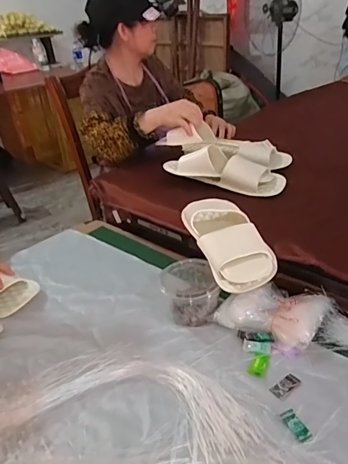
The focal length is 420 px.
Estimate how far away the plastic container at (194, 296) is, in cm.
75.5
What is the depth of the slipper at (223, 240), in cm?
77.1
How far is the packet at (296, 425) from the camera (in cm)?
56.5
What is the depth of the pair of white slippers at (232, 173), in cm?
101.6
